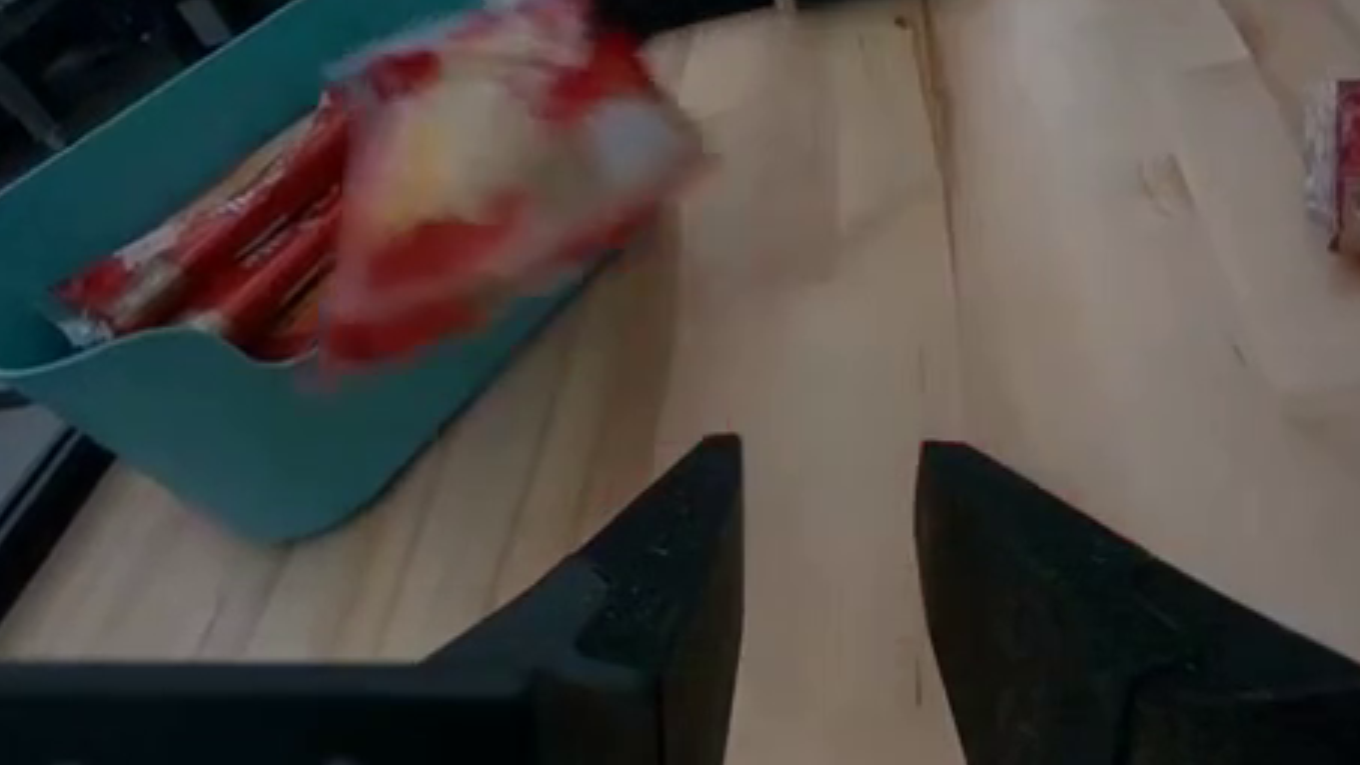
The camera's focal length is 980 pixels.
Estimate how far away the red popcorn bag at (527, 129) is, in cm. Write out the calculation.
Physical size: about 8.7 cm
Edges: (342, 237), (643, 63)
Apparent size = sqrt((643 - 342)^2 + (237 - 63)^2) = 348 px
Depth = focal length * physical size / apparent size = 980 * 8.7 / 348 = 24.5 cm
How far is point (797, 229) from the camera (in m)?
0.42
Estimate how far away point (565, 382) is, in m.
0.39
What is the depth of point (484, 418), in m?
0.39
